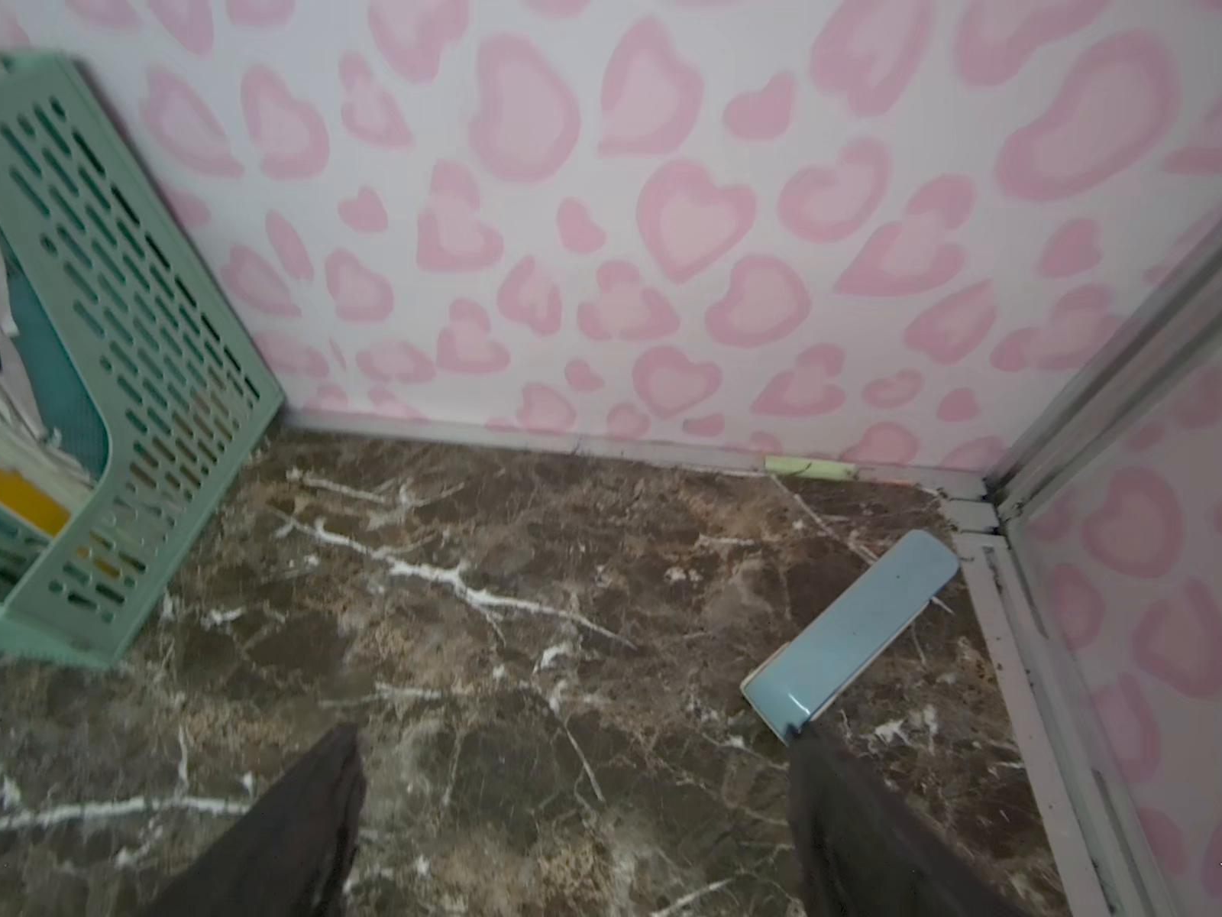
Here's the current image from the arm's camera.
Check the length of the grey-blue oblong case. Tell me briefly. About 0.15m.
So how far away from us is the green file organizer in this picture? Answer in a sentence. I'd estimate 0.35m.
